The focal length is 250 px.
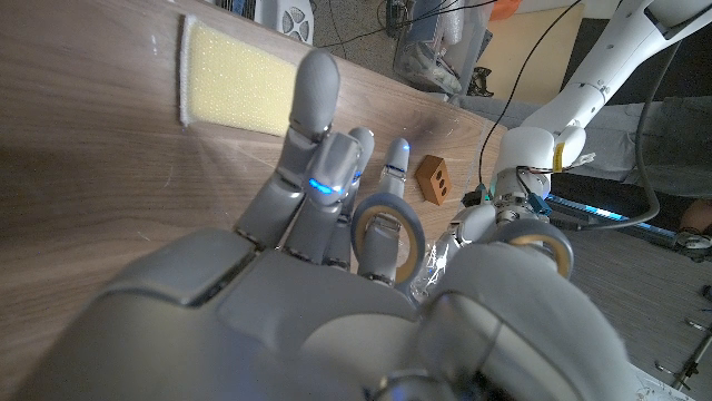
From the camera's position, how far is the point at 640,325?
57.42 inches

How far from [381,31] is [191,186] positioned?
1435 millimetres

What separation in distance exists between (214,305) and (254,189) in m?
0.260

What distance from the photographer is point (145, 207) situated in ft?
0.756

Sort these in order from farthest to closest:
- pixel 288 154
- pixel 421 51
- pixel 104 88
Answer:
pixel 421 51
pixel 104 88
pixel 288 154

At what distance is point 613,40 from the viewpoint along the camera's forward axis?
37.2 centimetres

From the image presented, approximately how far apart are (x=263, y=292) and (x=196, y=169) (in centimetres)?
23.9

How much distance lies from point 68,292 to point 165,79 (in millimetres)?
188

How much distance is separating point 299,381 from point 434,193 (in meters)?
0.528

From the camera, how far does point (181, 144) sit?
0.767 ft

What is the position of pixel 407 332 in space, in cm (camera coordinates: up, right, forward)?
(-2.8, 1.1, 6.0)

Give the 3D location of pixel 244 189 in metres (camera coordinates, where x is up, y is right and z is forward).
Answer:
(0.021, -0.137, 0.289)

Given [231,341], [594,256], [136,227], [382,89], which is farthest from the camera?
[594,256]

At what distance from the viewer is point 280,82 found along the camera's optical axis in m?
0.264

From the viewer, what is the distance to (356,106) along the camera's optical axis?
36.2 centimetres

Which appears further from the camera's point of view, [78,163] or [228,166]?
[228,166]

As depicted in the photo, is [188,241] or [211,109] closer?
[188,241]

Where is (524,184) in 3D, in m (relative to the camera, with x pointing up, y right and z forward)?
(0.029, 0.206, 0.313)

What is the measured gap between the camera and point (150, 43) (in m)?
0.198

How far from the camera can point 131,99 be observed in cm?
20.1

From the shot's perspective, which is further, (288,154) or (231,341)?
(288,154)

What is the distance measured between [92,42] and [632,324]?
2.349 m

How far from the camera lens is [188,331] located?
52 millimetres
